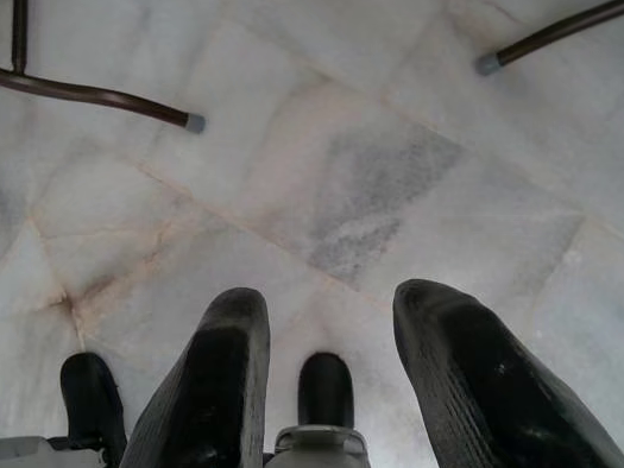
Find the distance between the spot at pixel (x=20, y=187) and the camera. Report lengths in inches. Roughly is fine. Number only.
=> 28
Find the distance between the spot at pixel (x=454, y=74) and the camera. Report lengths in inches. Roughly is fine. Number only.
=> 28
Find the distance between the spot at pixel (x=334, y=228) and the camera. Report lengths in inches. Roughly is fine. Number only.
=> 27
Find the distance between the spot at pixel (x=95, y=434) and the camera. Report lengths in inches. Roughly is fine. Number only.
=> 23
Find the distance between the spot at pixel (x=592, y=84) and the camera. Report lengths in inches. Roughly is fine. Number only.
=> 28
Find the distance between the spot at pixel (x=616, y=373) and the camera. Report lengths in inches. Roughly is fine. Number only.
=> 25
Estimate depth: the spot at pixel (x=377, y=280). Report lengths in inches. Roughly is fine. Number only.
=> 26
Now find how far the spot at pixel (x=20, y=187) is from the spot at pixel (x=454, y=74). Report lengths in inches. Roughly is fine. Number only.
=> 26
